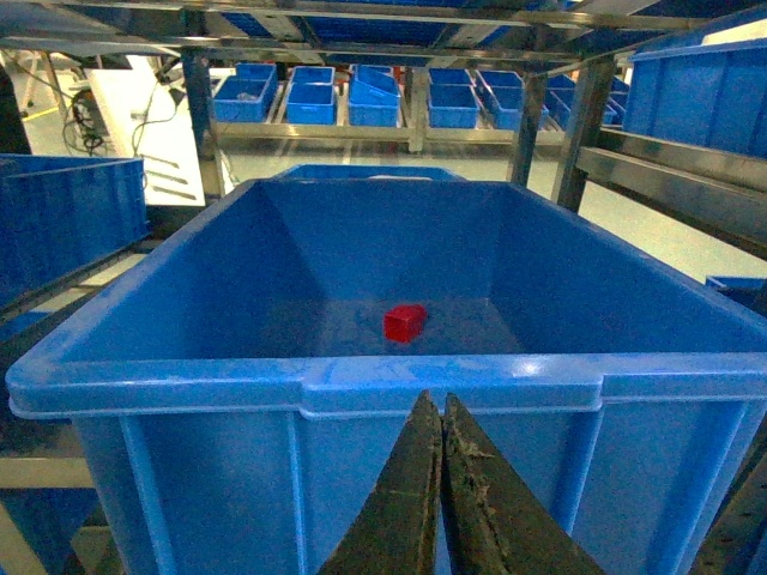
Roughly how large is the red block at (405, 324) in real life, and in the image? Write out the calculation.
Physical size ≈ 4.9 cm
Edge pixels: (405, 304), (405, 343)
Size in pixels = 343 − 304 = 39 px
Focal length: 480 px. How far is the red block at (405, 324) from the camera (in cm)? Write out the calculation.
Distance from the camera = focal length × physical size ÷ size in pixels = 480 × 4.9 ÷ 39 = 60.3 cm
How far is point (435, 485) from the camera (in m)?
0.080
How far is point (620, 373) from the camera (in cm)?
19.5
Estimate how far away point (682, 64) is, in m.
0.861
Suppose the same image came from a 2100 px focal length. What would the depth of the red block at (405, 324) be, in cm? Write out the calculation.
Distance from the camera = focal length × physical size ÷ size in pixels = 2100 × 4.9 ÷ 39 = 263.8 cm
